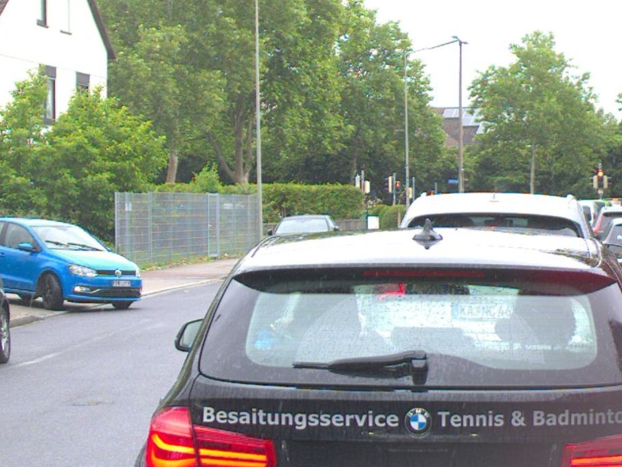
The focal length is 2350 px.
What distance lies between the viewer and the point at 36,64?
6504 centimetres

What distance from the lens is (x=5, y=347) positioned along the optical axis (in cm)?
2549

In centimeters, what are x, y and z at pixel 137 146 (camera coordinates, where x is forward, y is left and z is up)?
(5931, 434, 218)

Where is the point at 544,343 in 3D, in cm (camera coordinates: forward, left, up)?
(706, -70, -33)

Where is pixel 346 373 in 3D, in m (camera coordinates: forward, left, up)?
(7.11, -0.11, -0.42)

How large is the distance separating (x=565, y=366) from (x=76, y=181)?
5166cm

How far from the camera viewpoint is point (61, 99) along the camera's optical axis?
60.0 metres

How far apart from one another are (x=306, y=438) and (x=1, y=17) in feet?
188

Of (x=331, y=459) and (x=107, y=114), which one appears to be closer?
(x=331, y=459)

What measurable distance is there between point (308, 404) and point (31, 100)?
177 ft

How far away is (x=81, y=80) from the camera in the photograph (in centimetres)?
6964

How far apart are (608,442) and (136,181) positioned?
53.0m

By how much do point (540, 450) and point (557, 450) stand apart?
5 cm

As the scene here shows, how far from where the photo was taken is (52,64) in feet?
219

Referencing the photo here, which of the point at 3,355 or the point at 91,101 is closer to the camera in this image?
the point at 3,355

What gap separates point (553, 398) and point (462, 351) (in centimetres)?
69

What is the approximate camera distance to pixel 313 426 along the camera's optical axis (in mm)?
6394

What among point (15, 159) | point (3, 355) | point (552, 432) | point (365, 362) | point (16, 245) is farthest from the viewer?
point (15, 159)

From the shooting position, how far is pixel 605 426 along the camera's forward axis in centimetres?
624

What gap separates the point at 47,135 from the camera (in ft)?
190

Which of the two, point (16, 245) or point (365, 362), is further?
point (16, 245)

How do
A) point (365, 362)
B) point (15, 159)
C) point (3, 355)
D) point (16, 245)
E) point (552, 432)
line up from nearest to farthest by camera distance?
point (552, 432) → point (365, 362) → point (3, 355) → point (16, 245) → point (15, 159)

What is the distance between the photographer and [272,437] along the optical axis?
628 cm
